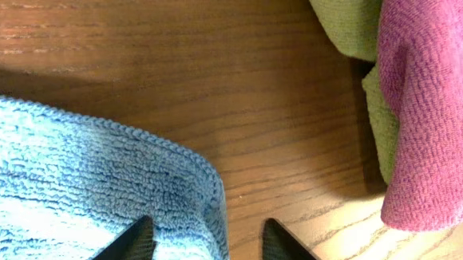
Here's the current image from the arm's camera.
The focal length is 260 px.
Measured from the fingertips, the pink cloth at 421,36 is 4.8 inches away.
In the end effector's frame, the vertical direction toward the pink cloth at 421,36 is up.
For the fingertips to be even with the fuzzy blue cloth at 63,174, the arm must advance 0.7 inches.
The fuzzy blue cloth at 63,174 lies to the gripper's left.
